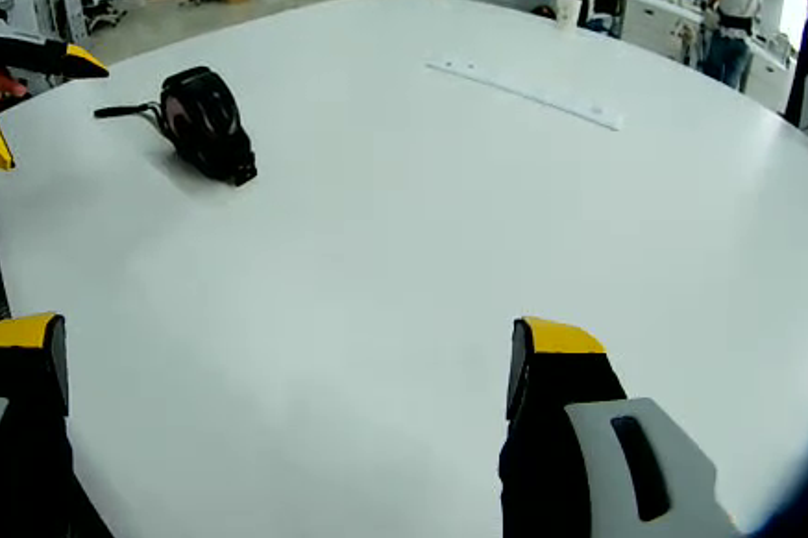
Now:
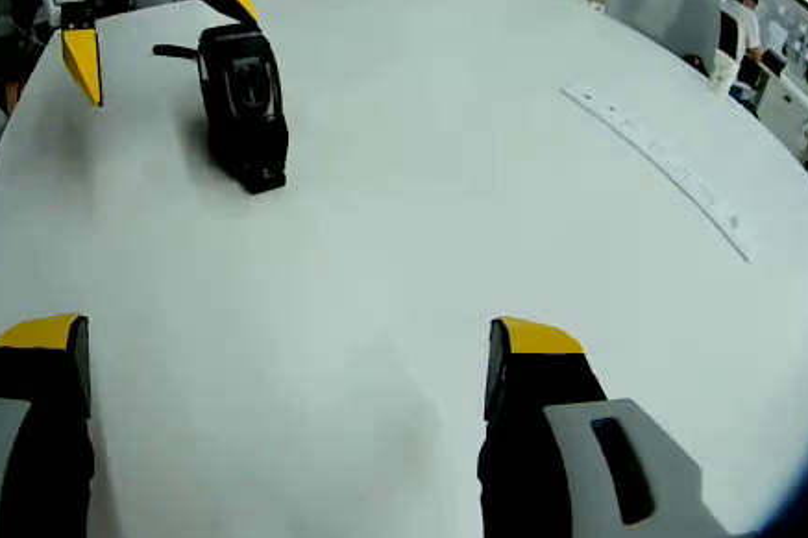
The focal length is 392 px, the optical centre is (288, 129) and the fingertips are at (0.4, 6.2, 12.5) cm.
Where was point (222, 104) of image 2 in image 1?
[200, 127]
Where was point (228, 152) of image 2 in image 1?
[209, 162]
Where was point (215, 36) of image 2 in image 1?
[180, 80]
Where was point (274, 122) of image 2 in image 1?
[237, 133]
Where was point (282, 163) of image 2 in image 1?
[252, 159]
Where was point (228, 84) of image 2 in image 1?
[203, 110]
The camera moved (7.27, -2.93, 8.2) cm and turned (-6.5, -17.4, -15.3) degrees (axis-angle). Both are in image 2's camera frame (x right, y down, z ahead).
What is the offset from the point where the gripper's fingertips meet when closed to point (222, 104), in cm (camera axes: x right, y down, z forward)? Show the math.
Match in image 1: (200, 127)
Lens distortion: small
Without the rotation = (200, 127) rotated by (6.5, 17.4, 15.3) degrees = (329, 76)
Parallax in x = 329 - 222 = 107 px
Pixels from centre = 329 - 288 = 41 px
Depth = (focal length * move right - pixels from centre * move ahead) / parallax = (392 * 7.27 - 41 * 8.2) / 107 = (2849.84 - 336.2) / 107 = 2513.64 / 107 = 23.5 cm
Right of the camera = (x - centre x) * depth / focal length = (222 - 288) * 23.5 / 392 = -4.0 cm
Down from the camera = (y - centre y) * depth / focal length = (104 - 129) * 23.5 / 392 = -1.5 cm
From the fingertips = (right, down, depth) - fingertips = (-4.0, -1.5, 23.5) - (0.4, 6.2, 12.5) = (-4.4, -7.7, 11.0) cm
Between the fingers? no
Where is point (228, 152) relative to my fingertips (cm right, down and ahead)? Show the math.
Match in image 1: (209, 162)
Lens distortion: small
Without the rotation = (209, 162) rotated by (6.5, 17.4, 15.3) degrees = (328, 112)
Parallax in x = 328 - 228 = 100 px
Pixels from centre = 328 - 288 = 40 px
Depth = (focal length * move right - pixels from centre * move ahead) / parallax = (392 * 7.27 - 40 * 8.2) / 100 = (2849.84 - 328) / 100 = 2521.84 / 100 = 25.2 cm
Right of the camera = (x - centre x) * depth / focal length = (228 - 288) * 25.2 / 392 = -3.9 cm
Down from the camera = (y - centre y) * depth / focal length = (152 - 129) * 25.2 / 392 = 1.5 cm
From the fingertips = (right, down, depth) - fingertips = (-3.9, 1.5, 25.2) - (0.4, 6.2, 12.5) = (-4.3, -4.7, 12.7) cm
Between the fingers? no
